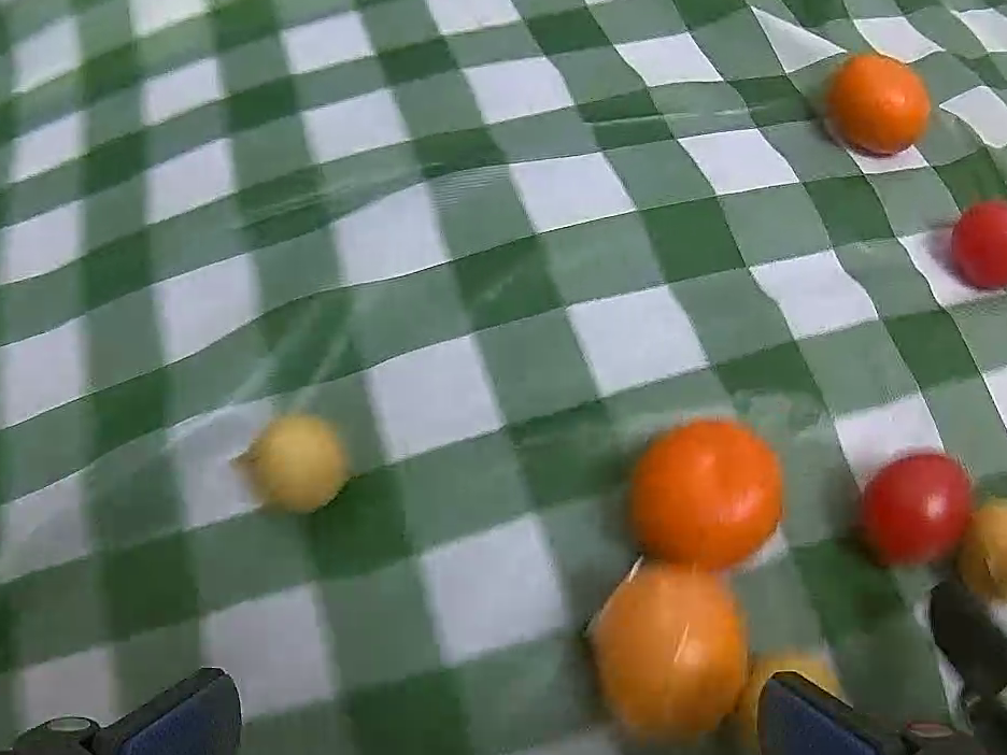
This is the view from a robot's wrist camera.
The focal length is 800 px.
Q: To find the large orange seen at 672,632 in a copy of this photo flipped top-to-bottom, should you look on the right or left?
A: Right
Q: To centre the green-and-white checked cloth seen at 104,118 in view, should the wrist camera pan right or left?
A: Left
